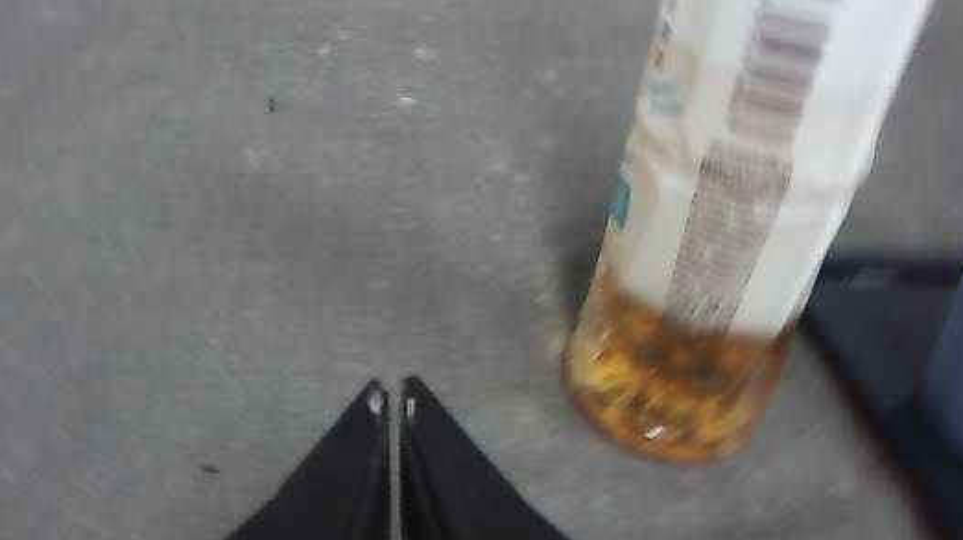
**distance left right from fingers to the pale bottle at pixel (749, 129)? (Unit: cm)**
Right: 8.5 cm

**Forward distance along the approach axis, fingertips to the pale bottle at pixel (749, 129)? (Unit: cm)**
9.3 cm

